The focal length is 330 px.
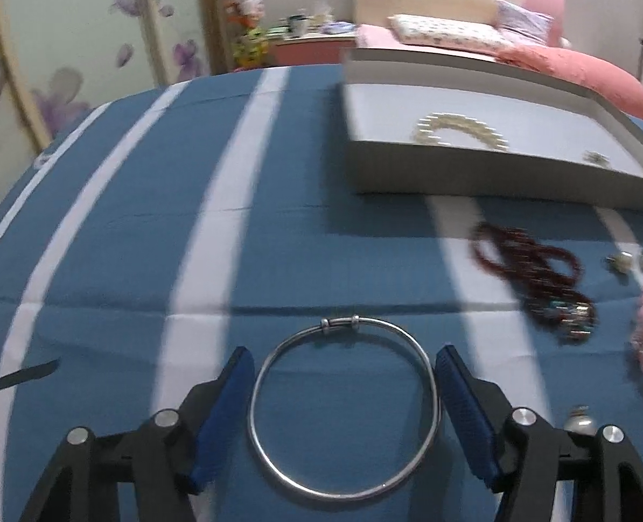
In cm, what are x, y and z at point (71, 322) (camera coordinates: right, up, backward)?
(-13.7, -3.1, -14.0)

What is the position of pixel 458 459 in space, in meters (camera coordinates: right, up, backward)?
(0.047, -0.071, -0.095)

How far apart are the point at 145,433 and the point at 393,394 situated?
0.09 meters

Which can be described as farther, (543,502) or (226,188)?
(226,188)

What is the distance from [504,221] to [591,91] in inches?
12.69

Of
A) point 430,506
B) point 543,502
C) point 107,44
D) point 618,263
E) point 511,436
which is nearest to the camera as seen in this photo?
point 543,502

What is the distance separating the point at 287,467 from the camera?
0.10 metres

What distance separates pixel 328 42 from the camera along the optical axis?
1.53m

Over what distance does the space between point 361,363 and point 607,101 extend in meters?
0.43

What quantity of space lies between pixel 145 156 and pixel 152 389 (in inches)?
7.89

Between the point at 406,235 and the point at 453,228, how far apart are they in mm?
27

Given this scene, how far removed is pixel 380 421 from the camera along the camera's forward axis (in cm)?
10.7

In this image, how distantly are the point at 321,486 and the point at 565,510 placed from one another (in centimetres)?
9.7

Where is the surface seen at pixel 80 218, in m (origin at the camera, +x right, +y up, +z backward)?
(-0.179, 0.032, -0.196)

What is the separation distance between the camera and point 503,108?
0.27m

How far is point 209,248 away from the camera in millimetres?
166

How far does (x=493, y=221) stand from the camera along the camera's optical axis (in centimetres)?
16.8

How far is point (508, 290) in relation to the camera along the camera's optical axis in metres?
0.14

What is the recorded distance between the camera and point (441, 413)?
10.6 cm

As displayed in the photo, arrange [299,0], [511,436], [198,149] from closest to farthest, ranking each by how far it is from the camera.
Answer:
[511,436] < [198,149] < [299,0]

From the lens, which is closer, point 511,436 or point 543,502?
point 543,502

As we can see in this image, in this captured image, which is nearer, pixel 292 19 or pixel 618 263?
pixel 618 263

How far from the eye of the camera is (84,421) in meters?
0.11
